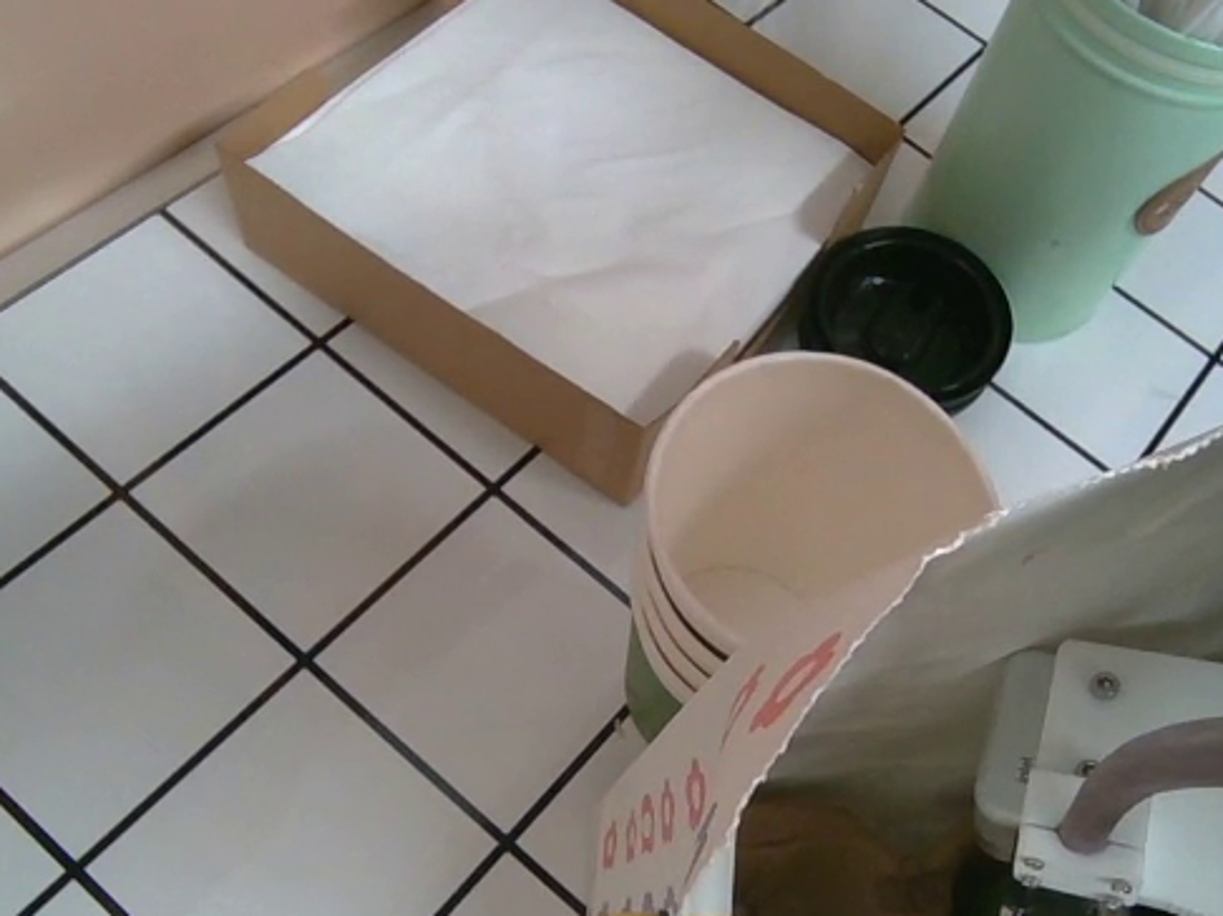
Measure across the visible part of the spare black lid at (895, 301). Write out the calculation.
Actual span ≈ 9.1 cm
Edges: (815, 266), (1008, 351)
Span in the image = √((1008 - 815)² + (351 - 266)²) = 211 px
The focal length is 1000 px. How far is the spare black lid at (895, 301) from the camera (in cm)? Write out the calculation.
Distance = focal length · actual span / span in the image = 1000 · 9.1 / 211 = 43.1 cm
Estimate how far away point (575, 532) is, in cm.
40.0
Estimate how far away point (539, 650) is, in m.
0.378
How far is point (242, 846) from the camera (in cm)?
33.5
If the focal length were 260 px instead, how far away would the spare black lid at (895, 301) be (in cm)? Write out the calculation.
Distance = focal length · actual span / span in the image = 260 · 9.1 / 211 = 11.2 cm
